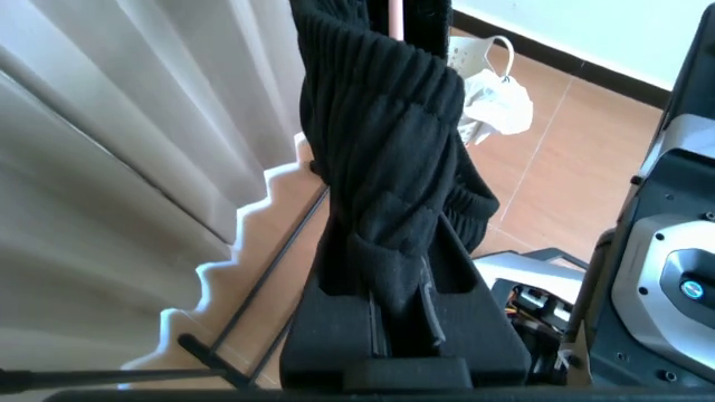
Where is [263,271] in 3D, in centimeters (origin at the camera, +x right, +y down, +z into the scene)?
(-33.1, 25.4, 129.8)

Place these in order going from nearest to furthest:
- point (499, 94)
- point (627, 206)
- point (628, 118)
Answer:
1. point (627, 206)
2. point (499, 94)
3. point (628, 118)

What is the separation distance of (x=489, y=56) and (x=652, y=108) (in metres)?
0.757

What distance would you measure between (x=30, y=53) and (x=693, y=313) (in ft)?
2.844

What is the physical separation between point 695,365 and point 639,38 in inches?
57.33

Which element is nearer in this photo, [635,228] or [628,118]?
[635,228]

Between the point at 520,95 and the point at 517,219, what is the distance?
46.4 centimetres

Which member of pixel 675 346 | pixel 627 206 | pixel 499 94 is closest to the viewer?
pixel 675 346

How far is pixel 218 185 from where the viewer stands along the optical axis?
3.701 feet

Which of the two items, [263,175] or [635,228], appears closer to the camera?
[635,228]

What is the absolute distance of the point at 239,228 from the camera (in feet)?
4.457

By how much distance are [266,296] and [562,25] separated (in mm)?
1550

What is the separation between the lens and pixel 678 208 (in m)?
0.387

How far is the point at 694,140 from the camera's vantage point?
1.270 ft

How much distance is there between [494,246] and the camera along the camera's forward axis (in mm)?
1303

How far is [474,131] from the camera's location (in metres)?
1.175

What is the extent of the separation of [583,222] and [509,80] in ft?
1.979

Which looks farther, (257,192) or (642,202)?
(257,192)

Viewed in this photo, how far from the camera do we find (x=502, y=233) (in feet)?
4.317

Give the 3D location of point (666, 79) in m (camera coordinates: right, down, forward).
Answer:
(1.187, -0.463, 1.373)

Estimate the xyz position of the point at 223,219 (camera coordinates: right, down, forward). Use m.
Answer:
(-0.443, 0.062, 1.220)

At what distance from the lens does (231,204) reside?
1.258 meters

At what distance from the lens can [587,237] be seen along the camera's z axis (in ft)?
4.202
